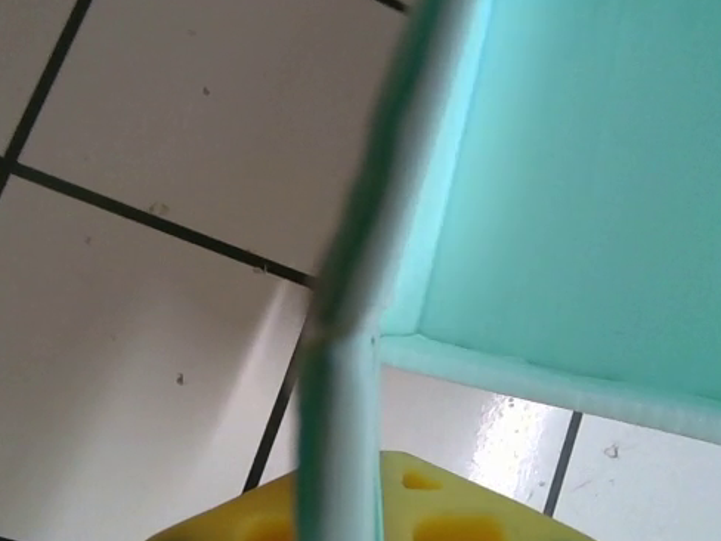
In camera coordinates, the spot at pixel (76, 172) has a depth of 0.173 metres.
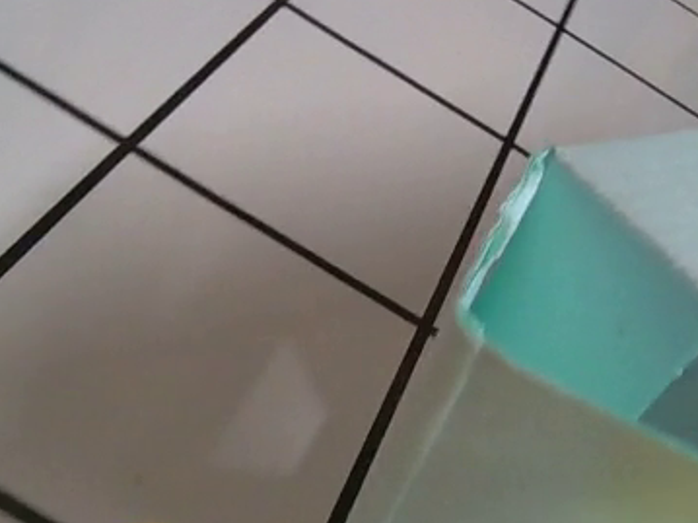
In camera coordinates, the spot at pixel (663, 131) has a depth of 0.339 metres.
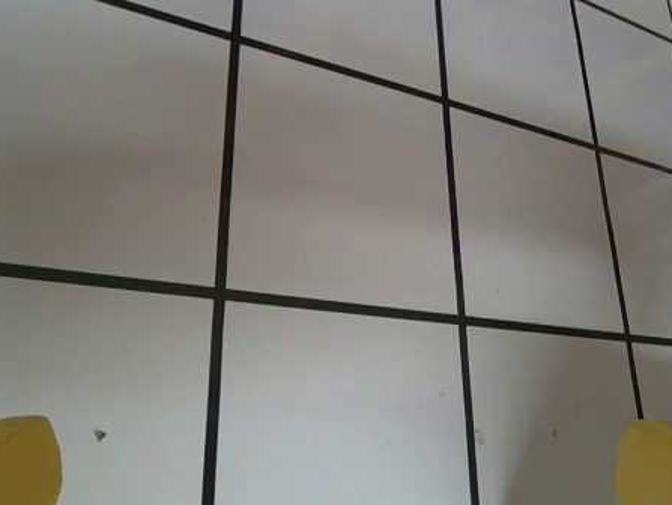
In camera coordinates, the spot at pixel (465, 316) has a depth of 0.240 metres.
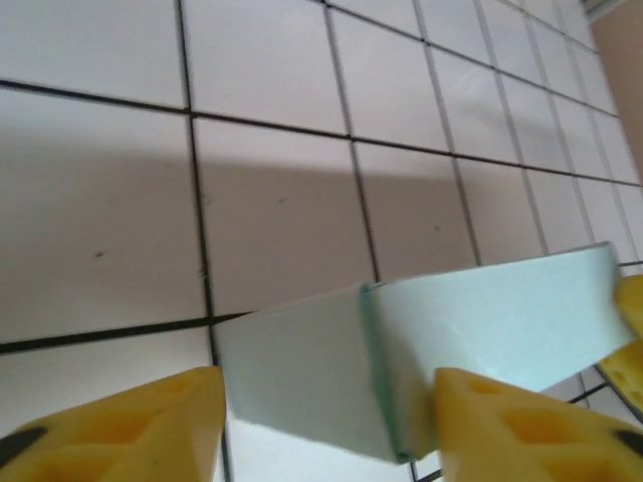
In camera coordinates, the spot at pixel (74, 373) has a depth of 0.142 metres.
